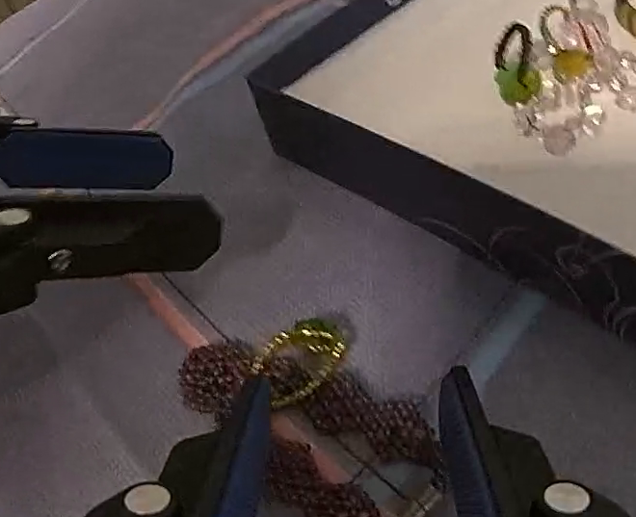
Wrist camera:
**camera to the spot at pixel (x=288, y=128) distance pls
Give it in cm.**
~19.5 cm

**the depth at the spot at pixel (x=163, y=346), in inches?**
~7.0 in

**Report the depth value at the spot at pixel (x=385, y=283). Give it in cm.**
~17.2 cm

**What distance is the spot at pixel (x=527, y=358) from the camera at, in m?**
~0.146 m

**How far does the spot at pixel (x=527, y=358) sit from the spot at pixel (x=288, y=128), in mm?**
~107 mm

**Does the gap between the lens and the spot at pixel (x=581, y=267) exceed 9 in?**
no

